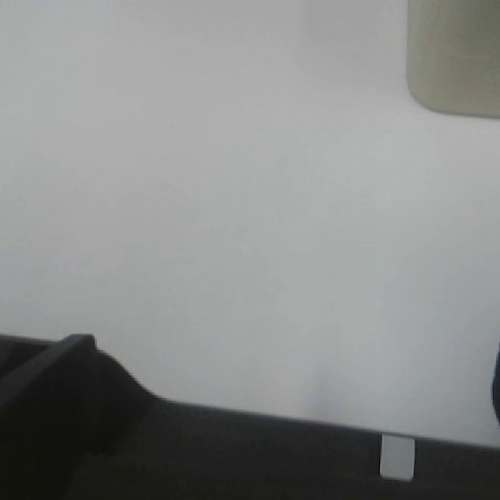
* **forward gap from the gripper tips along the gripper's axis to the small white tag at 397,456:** 13 centimeters
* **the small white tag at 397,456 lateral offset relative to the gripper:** right 6 centimeters
